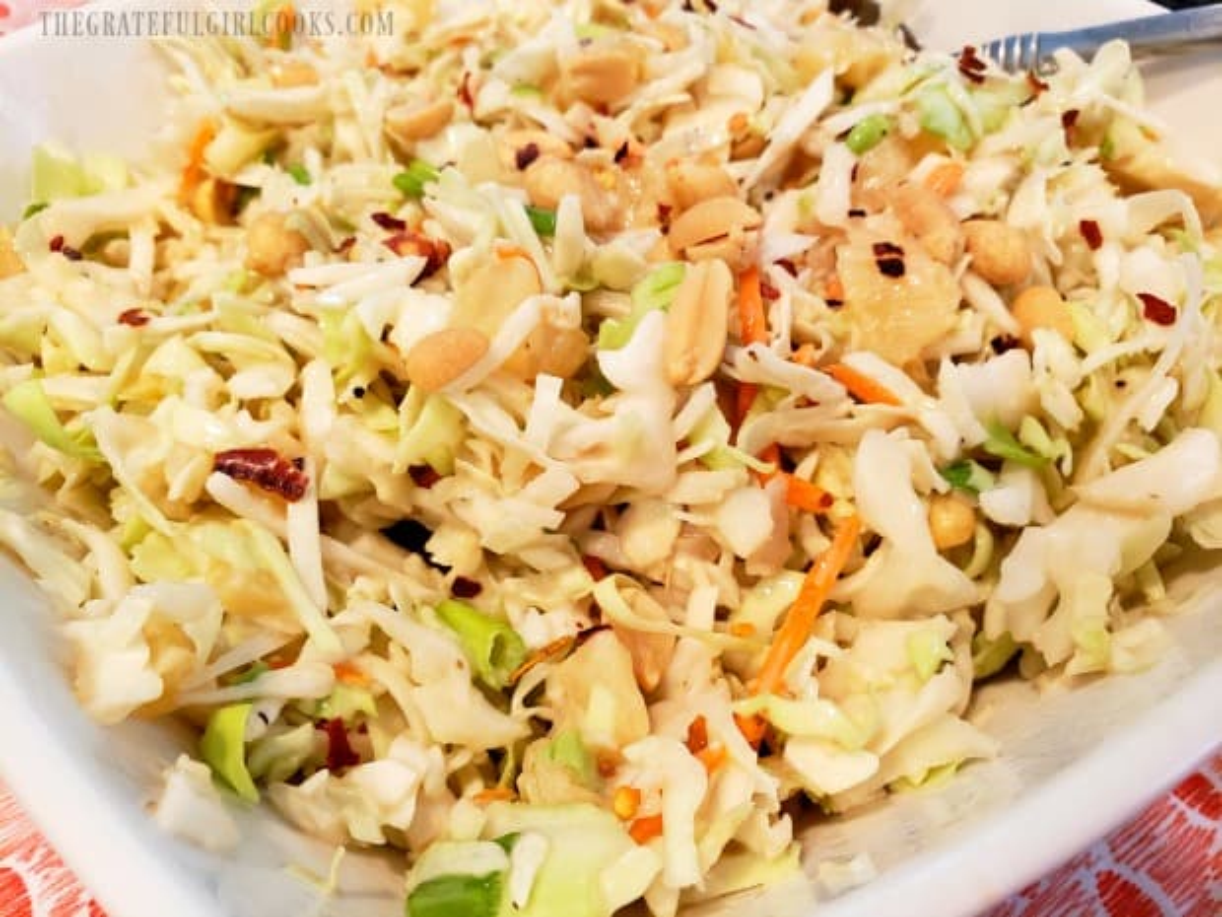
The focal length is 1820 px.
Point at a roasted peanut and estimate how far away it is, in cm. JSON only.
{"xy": [698, 324], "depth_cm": 22.5}
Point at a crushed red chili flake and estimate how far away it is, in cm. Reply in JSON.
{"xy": [265, 472], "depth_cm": 21.8}
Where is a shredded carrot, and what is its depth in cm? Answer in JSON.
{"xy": [801, 620], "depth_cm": 21.8}
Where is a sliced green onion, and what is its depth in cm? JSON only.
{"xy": [229, 748], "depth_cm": 19.8}
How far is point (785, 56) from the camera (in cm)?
28.6
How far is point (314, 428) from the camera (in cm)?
22.5
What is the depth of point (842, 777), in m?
0.202
